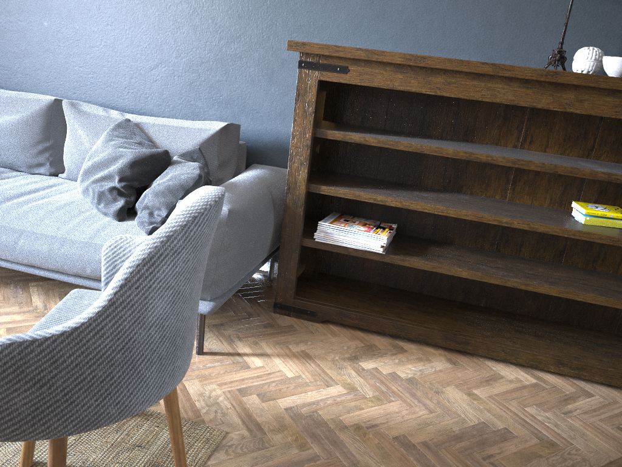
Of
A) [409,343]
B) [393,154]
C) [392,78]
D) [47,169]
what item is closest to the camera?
[392,78]

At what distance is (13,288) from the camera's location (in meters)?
2.39

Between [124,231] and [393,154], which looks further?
[393,154]

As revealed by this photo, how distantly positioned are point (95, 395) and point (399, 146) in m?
1.49

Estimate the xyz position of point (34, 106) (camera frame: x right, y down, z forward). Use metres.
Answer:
(-1.33, -0.65, 2.59)

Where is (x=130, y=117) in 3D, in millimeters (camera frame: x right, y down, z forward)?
(-857, -590, 2554)

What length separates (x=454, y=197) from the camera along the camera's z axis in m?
2.34

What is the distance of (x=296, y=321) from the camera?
240 centimetres

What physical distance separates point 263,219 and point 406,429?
97 centimetres

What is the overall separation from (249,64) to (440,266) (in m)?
1.32

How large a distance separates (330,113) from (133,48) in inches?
42.6

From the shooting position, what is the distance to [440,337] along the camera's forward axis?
228cm

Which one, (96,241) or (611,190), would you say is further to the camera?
(611,190)

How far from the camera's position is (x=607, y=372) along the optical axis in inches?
84.0

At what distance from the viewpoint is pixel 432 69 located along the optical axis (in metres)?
1.99

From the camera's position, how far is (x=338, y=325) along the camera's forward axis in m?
2.42

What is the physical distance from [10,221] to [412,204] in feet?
5.24

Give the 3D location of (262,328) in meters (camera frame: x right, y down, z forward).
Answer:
(-0.21, 0.37, 2.31)

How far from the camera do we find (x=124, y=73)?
2.78 m

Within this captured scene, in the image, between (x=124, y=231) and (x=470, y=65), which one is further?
(x=124, y=231)

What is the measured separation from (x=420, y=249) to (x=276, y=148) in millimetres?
873

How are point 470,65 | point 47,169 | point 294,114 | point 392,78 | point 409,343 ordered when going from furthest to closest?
point 47,169, point 409,343, point 294,114, point 392,78, point 470,65

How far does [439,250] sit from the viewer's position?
2416mm
